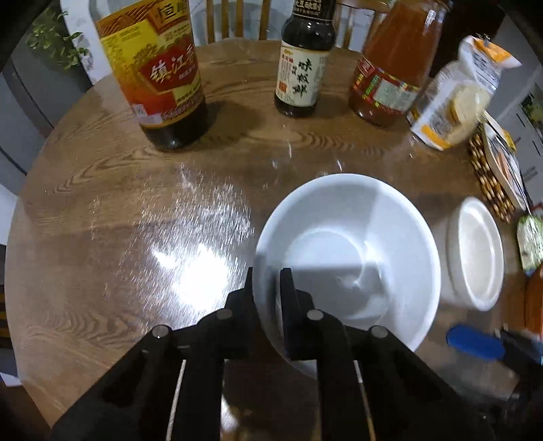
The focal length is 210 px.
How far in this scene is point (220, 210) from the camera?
0.154m

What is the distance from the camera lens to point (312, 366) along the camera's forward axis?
85 millimetres

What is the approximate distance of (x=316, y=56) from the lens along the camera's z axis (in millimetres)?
124

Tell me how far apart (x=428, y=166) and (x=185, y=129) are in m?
0.266

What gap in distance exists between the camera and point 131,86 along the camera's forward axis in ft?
0.298

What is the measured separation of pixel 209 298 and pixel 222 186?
3.38 inches

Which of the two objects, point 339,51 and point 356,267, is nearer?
point 356,267

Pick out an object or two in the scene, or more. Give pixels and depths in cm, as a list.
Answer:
- round wooden table [102, 190]: 15.2 cm
- white bowl [350, 244]: 14.3 cm

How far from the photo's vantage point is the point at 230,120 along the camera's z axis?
186 mm

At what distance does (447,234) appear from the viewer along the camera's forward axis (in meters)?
0.165

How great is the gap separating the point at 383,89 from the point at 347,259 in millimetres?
166

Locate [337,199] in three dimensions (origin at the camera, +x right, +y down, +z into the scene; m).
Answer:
(0.041, -0.014, 0.126)

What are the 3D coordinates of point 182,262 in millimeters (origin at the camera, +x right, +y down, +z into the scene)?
(-65, 29, 138)

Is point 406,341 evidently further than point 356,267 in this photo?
No

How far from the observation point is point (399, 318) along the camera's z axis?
0.107 m

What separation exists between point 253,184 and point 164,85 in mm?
103

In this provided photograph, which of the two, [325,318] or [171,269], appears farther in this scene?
[171,269]

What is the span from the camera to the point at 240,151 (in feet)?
0.571
